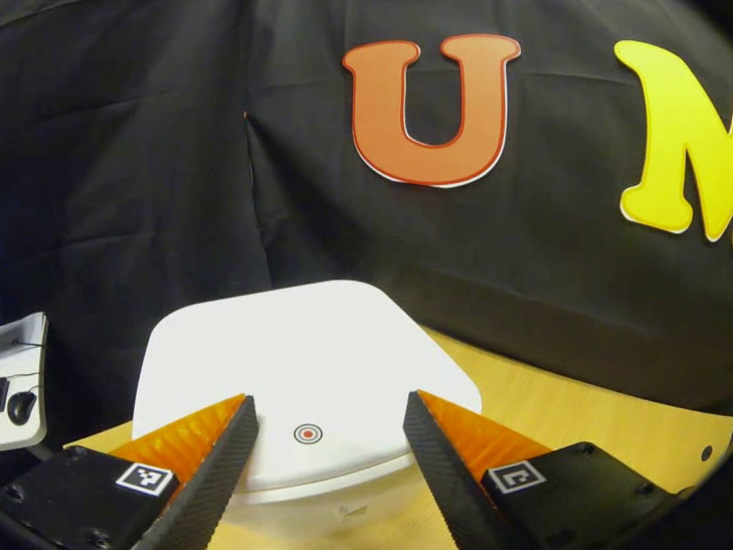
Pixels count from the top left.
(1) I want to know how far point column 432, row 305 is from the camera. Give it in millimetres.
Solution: 548 mm or so.
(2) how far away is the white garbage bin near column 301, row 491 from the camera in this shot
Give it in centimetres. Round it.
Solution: Somewhere near 11 cm.
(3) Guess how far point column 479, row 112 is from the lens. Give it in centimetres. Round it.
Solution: I'd say 37 cm.
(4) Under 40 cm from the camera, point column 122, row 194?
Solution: no
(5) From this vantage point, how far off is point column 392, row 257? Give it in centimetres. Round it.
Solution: About 54 cm.
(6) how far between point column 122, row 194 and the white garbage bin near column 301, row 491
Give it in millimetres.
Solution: Approximately 739 mm.
